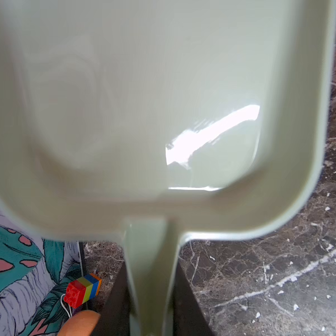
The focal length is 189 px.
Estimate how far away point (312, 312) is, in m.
0.273
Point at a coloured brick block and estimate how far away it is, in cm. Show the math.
Position in the image: (84, 288)
Opposite edges: (75, 279), (88, 299)
Size in the image = √((88 - 75)² + (299 - 279)²) = 24 px
True size ≈ 4.7 cm
Distance from the camera = focal length · true size / size in the image = 189 · 4.7 / 24 = 37.0 cm
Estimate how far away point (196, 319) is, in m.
0.061
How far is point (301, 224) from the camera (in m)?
0.297
